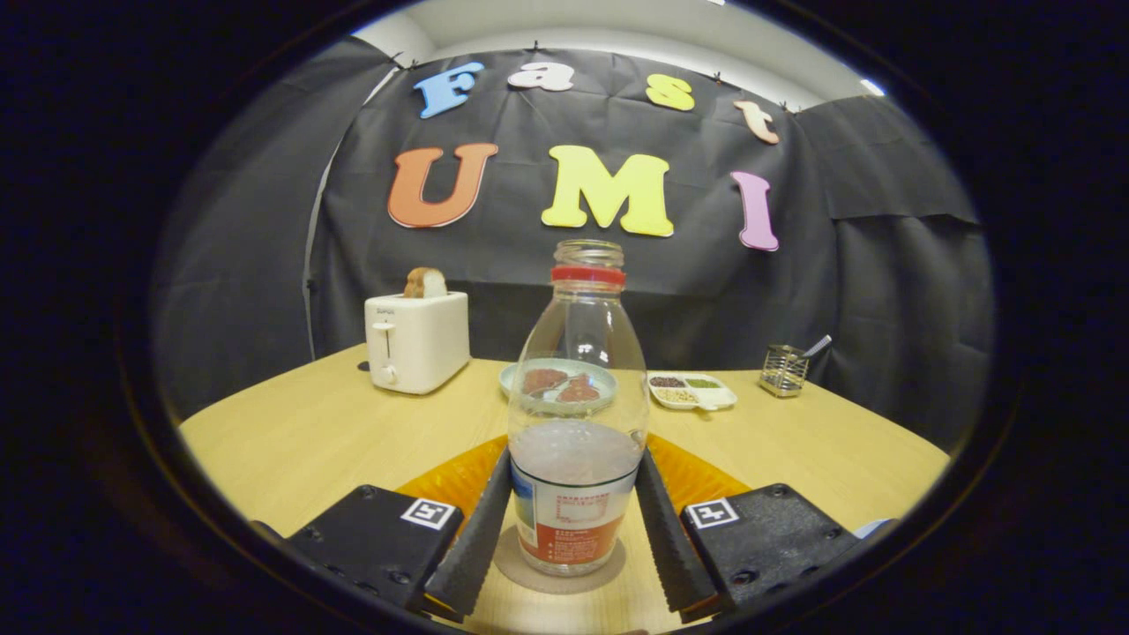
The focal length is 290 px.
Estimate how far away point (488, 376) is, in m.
0.509
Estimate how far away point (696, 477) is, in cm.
9.3
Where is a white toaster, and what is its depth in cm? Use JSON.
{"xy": [417, 327], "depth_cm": 36.6}
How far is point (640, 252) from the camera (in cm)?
67.2
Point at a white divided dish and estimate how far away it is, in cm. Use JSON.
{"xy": [684, 395], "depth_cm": 45.2}
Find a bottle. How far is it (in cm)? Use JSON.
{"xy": [578, 391], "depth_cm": 10.1}
